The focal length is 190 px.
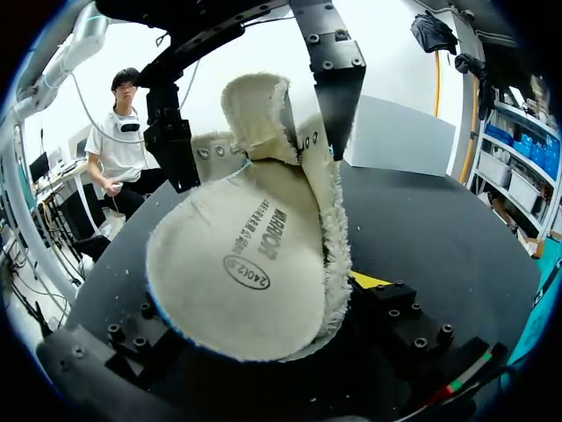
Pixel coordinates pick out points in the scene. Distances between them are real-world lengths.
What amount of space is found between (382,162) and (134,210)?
1.143m

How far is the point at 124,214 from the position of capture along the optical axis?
2.585ft

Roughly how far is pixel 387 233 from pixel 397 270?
51 millimetres

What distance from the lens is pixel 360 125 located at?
0.952 feet

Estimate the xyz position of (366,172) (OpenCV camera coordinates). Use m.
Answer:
(0.153, -0.067, 0.310)

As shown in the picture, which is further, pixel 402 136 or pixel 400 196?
pixel 402 136

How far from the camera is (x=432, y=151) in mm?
305

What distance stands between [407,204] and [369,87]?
1.438 metres

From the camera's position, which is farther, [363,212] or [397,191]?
[397,191]

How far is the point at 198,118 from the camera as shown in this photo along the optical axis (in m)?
1.203

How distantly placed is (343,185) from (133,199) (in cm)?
108.8

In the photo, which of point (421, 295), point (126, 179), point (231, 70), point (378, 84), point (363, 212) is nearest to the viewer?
point (421, 295)

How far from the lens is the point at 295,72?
1.016 meters

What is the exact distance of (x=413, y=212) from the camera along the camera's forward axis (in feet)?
0.659

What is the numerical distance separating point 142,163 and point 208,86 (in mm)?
763

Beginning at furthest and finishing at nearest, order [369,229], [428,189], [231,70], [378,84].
1. [378,84]
2. [231,70]
3. [428,189]
4. [369,229]

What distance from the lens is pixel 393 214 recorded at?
0.651 ft

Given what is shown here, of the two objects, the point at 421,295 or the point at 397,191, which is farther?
the point at 397,191

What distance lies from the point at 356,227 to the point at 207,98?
4.639 ft

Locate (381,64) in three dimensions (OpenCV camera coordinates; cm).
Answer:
(81.0, -118.8, 99.9)

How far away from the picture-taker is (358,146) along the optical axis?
313 mm

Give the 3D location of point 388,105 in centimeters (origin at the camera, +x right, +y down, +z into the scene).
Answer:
(19.7, -19.4, 26.2)

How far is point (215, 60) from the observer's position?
0.961 meters
